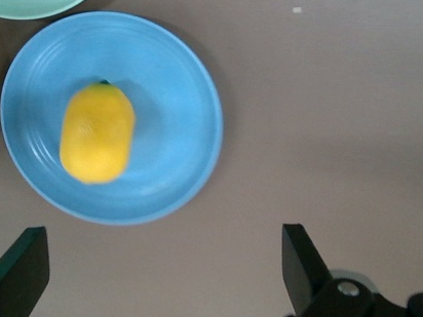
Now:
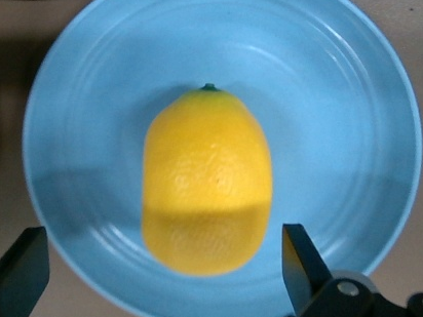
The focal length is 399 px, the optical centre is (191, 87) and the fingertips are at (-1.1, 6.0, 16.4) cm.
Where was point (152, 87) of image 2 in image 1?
[78, 77]
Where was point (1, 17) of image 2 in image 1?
out of view
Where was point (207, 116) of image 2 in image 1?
[97, 98]
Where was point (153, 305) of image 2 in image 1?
[65, 201]
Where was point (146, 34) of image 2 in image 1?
[76, 46]
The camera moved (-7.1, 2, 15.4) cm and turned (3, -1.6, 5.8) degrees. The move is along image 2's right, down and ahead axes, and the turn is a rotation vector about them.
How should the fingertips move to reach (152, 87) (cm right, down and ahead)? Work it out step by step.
In image 1: (78, 77)
Lens distortion: small
With the camera's turn undone = (78, 77) rotated by (-3, 1.6, -5.8) degrees = (90, 109)
Shift in x = 90 - 152 = -62 px
Pixels from centre = 90 - 191 = -101 px
Depth = (focal length * move right - pixels from centre * move ahead) / shift = (399 * (-7.1) - (-101) * 15.4) / (-62) = (-2832.9 - (-1555.4)) / (-62) = -1277.5 / (-62) = 20.6 cm
Right of the camera = (x - centre x) * depth / focal length = (152 - 191) * 20.6 / 399 = -2.0 cm
Down from the camera = (y - centre y) * depth / focal length = (87 - 87) * 20.6 / 399 = 0.0 cm
Offset = (right, down, depth) - fingertips = (-2.0, 0.0, 20.6) - (-1.1, 6.0, 16.4) = (-0.9, -6.0, 4.2) cm
Is that point where the fingertips would close? no
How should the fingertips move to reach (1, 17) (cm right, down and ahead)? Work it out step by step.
In image 1: out of view, so can't triangulate
Depth by eye: about 21.6 cm
Right of the camera = (x - centre x) * depth / focal length = (1 - 191) * 21.6 / 399 = -10.3 cm
Down from the camera = (y - centre y) * depth / focal length = (17 - 87) * 21.6 / 399 = -3.8 cm
Offset = (right, down, depth) - fingertips = (-10.3, -3.8, 21.6) - (-1.1, 6.0, 16.4) = (-9.2, -9.8, 5.2) cm
Is that point where the fingertips would close? no
